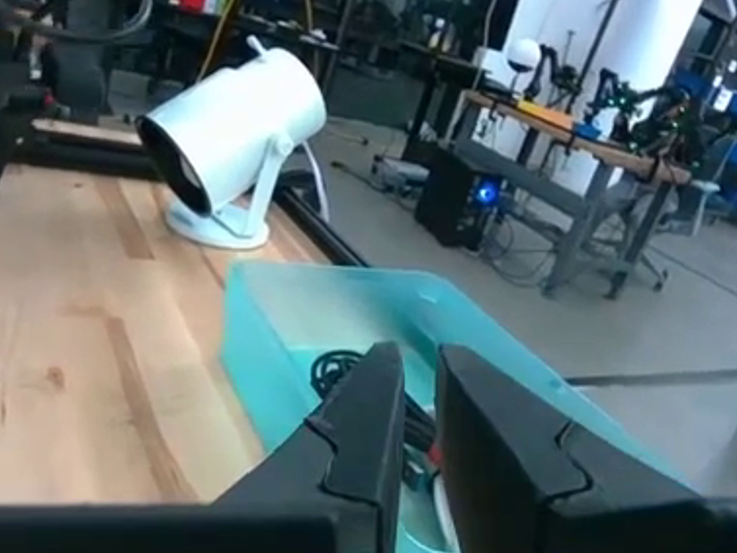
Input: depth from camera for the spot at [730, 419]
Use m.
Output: 2.751 metres.
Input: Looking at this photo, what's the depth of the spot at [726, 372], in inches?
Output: 127.7 inches.
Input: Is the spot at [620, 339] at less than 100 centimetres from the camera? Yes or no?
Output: No.
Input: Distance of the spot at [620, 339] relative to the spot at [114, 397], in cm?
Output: 319.1 centimetres.
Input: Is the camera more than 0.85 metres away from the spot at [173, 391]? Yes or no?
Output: No.
